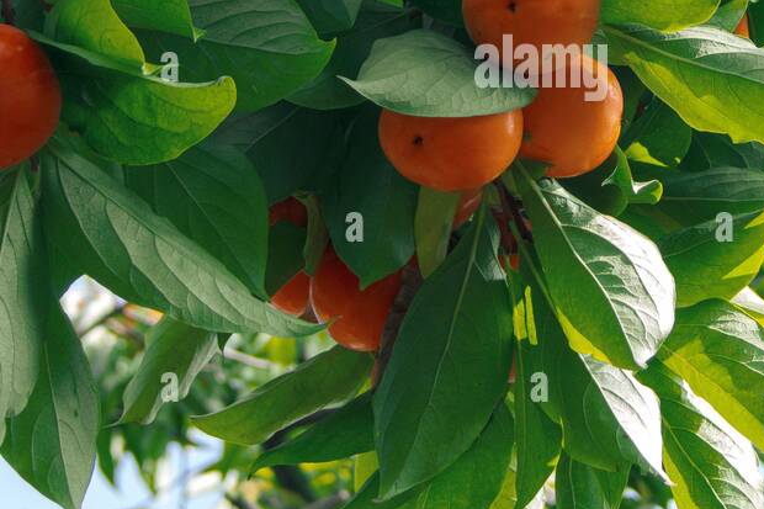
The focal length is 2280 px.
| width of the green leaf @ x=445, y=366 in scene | 2.2 in |
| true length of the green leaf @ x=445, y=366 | 5.4 in |
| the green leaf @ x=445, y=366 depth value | 44.2 in |
